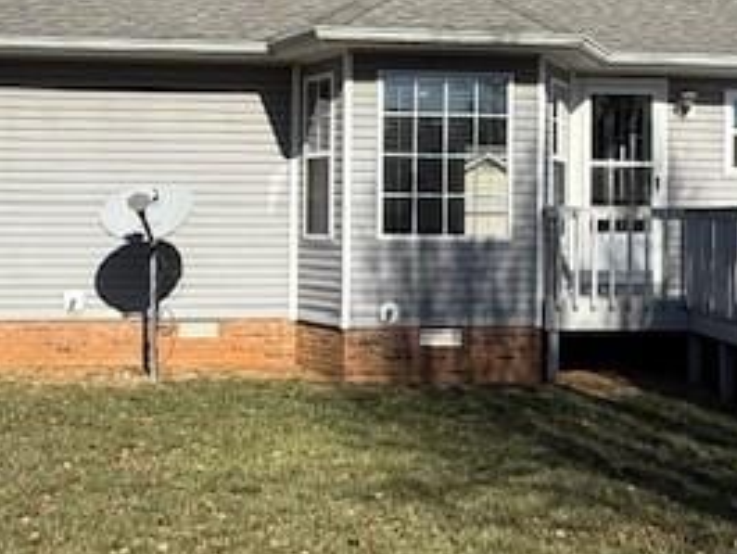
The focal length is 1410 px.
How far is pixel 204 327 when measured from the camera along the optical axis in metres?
13.2

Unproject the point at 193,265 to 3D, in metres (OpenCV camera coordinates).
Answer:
(-1.59, -0.11, 13.15)

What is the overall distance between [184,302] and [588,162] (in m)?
4.01

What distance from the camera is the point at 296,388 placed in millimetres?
11678

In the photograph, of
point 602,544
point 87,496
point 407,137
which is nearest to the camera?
point 602,544

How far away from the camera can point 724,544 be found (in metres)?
6.47

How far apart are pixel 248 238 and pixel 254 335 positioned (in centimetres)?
90

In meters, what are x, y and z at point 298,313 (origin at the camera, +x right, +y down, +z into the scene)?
(-0.63, 0.33, 13.13)

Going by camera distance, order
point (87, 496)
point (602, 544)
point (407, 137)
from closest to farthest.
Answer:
point (602, 544), point (87, 496), point (407, 137)

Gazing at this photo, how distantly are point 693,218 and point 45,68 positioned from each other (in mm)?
5919

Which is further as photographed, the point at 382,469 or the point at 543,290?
the point at 543,290

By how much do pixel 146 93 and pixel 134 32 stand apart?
0.67 m

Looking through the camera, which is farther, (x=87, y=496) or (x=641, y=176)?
(x=641, y=176)

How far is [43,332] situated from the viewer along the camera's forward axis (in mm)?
13068

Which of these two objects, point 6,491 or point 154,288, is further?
point 154,288

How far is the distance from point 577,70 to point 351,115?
2478mm

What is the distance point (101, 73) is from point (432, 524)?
7.33 metres

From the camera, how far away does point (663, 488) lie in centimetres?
778

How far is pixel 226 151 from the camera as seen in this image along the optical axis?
1312cm

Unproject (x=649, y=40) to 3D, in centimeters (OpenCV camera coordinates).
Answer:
(264, -222, 1300)

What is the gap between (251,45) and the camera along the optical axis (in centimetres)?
1254

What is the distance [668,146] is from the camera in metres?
13.4

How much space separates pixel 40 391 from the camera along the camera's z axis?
1160cm
